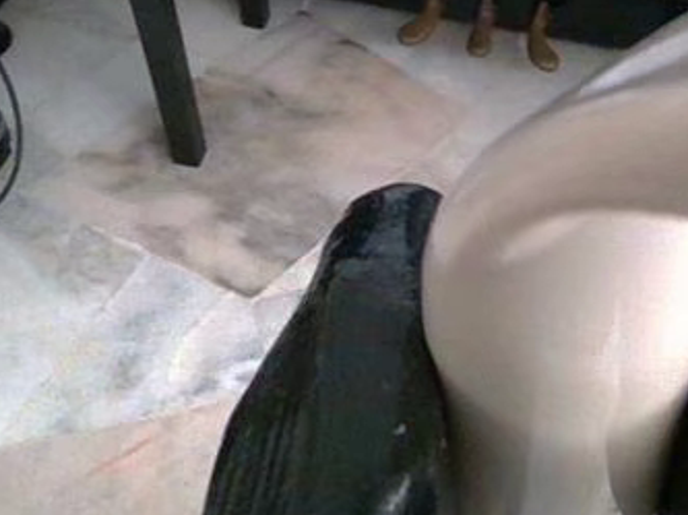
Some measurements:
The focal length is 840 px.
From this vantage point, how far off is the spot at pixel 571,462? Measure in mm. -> 65mm
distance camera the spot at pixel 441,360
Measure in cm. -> 6.3cm
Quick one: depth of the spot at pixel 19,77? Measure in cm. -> 104.1cm
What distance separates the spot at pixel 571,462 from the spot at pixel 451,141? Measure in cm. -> 93.9cm
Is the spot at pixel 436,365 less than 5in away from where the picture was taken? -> yes
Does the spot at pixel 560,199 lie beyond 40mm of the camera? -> yes
